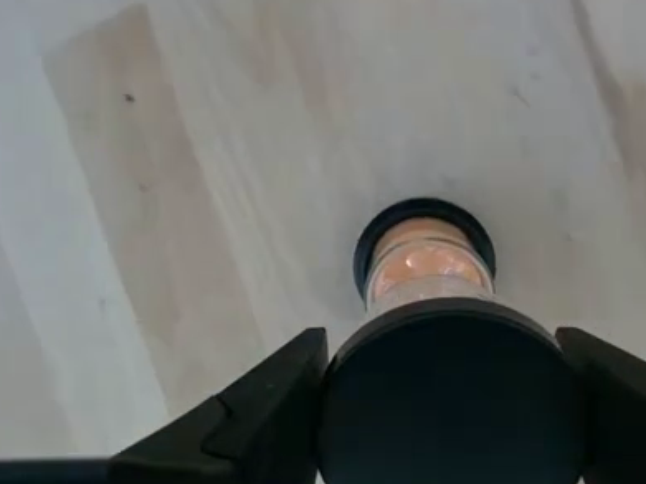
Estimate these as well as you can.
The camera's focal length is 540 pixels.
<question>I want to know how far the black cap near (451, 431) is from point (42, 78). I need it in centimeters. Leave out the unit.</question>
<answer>18.8</answer>
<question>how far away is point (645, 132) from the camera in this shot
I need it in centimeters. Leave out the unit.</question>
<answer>14.3</answer>
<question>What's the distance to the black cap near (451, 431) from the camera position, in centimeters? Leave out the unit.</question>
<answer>8.0</answer>
